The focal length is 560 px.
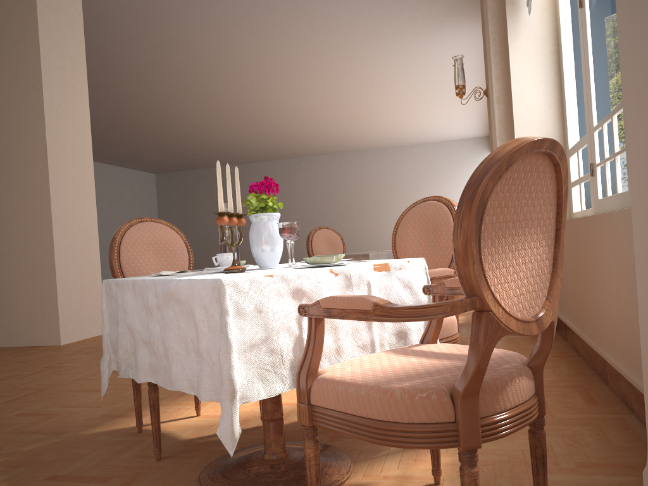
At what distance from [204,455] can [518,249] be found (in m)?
1.44

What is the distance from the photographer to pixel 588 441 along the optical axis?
1945 mm

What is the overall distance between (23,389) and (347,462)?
2.47m

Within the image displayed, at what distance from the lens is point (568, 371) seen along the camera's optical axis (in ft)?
9.61

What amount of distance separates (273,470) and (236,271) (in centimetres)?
65

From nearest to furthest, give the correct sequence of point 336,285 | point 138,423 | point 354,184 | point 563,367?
point 336,285 < point 138,423 < point 563,367 < point 354,184

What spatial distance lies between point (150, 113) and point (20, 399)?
34.0 feet

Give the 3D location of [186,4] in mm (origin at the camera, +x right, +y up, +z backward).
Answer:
(-1776, 3171, -7241)

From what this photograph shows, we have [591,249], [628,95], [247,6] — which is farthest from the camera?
[247,6]

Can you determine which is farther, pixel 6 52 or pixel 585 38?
pixel 6 52

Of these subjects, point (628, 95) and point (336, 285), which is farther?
point (336, 285)

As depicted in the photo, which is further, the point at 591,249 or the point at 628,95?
the point at 591,249

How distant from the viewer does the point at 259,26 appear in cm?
811

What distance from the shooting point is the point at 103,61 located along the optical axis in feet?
29.8

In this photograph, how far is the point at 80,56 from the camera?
227 inches

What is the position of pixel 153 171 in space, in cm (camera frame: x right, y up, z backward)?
(-631, 289, -2078)

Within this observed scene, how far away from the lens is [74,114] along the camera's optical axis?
5.63m

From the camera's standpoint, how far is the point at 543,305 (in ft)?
4.04

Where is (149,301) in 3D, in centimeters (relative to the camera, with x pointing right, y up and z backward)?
(-50, -15, -161)

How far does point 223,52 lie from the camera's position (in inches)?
357

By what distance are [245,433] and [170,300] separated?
98cm

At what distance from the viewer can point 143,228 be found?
252cm

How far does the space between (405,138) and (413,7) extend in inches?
392
